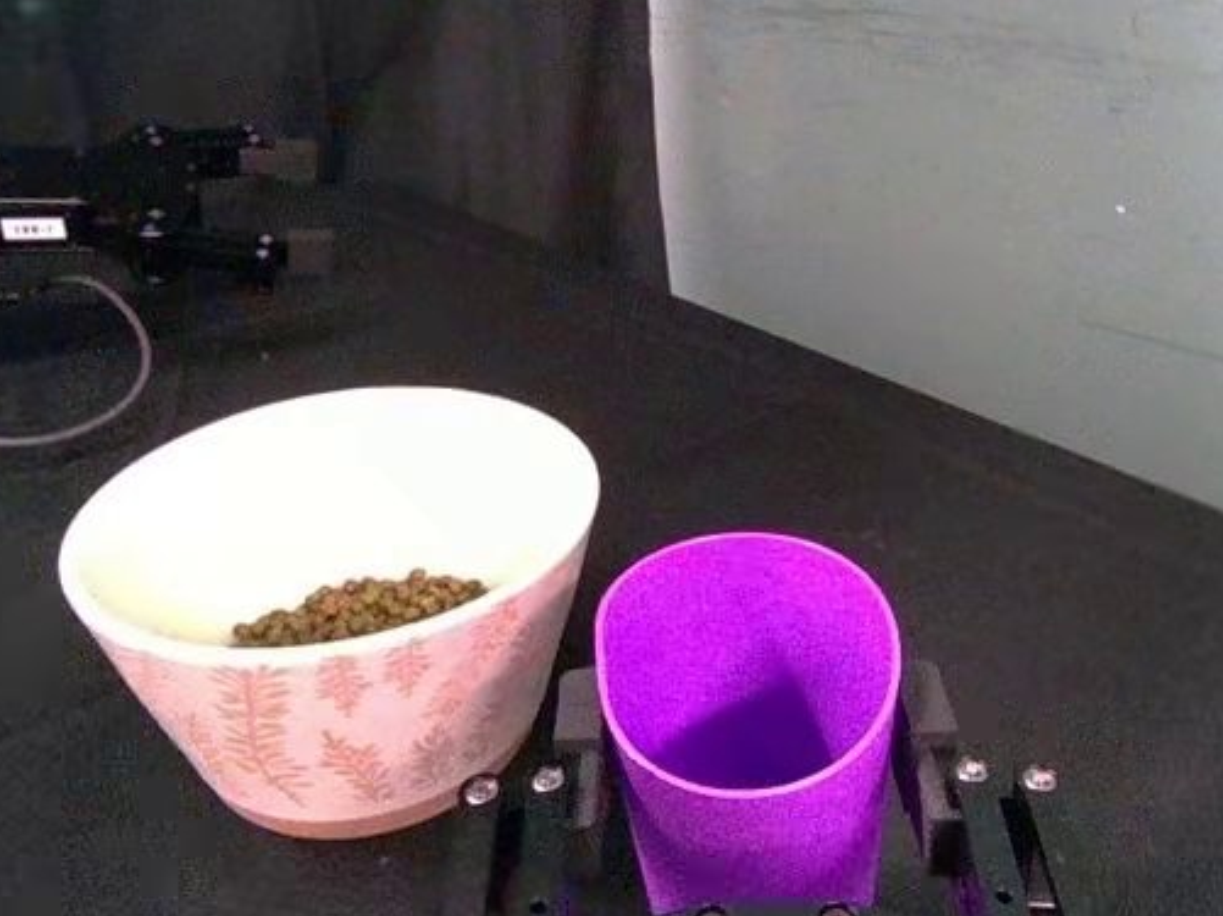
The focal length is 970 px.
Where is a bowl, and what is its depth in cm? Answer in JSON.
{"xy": [352, 738], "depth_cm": 21.3}
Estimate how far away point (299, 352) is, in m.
0.54
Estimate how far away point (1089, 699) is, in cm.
30.5
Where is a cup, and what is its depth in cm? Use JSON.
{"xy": [748, 653], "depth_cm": 17.3}
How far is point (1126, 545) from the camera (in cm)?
37.4
